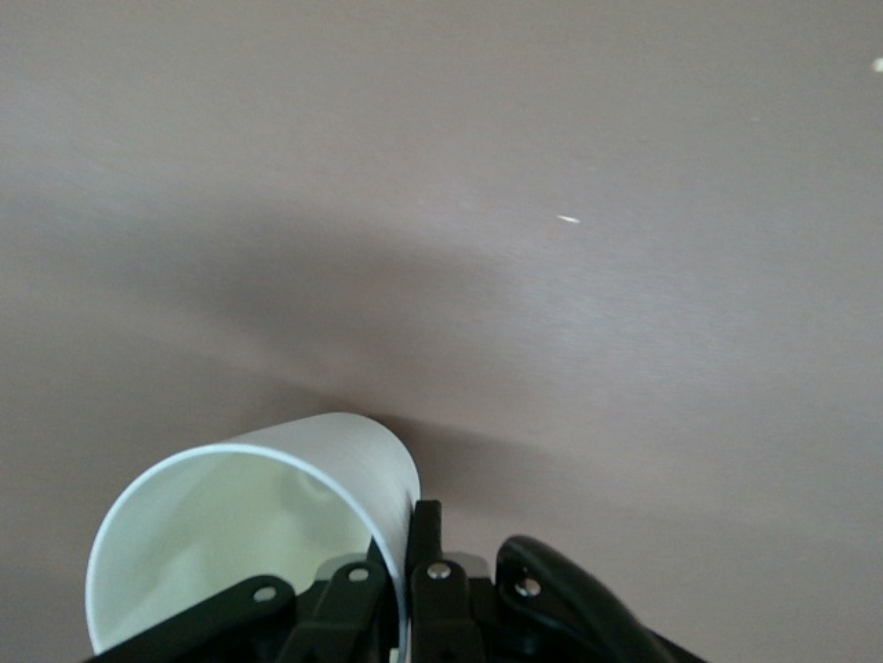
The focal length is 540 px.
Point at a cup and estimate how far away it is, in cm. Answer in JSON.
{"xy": [278, 500], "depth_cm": 18.8}
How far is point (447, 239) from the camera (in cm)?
20.1
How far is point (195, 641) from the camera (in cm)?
9.5
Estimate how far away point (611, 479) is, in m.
0.206
